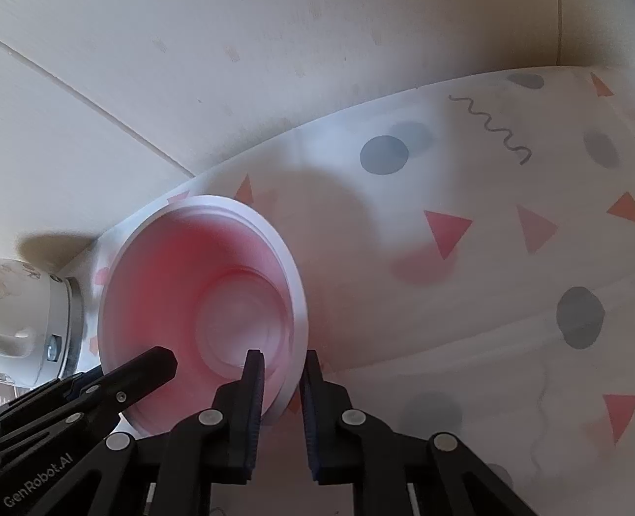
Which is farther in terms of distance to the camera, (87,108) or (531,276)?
(87,108)

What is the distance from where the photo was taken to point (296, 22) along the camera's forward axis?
0.135 metres

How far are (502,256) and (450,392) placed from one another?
6.8 cm

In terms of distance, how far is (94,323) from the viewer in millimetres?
232

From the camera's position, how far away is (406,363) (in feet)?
0.421

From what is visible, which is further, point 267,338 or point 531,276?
point 267,338

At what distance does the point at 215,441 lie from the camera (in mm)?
66

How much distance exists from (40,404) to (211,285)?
0.123 metres

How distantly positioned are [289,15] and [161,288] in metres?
0.173

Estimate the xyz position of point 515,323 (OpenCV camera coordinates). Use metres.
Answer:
(0.091, 0.028, 0.115)

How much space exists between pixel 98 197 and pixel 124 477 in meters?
0.263

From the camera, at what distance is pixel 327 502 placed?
4.40 inches

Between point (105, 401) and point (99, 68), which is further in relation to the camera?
point (99, 68)

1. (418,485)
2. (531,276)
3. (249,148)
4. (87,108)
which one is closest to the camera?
(418,485)

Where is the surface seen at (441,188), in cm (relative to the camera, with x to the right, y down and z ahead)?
(6.7, -3.7, 15.0)

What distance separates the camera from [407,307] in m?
0.136

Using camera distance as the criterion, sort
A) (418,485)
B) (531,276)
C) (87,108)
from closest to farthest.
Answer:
(418,485) < (531,276) < (87,108)

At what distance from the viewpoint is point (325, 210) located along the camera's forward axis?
172mm

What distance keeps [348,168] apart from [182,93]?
0.119m

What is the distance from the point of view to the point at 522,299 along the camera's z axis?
0.117 metres

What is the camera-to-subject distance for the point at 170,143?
0.196 meters

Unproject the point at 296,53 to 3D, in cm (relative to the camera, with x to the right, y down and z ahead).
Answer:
(-0.9, -12.4, 15.4)

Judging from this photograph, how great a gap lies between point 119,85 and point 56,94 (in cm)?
5.1
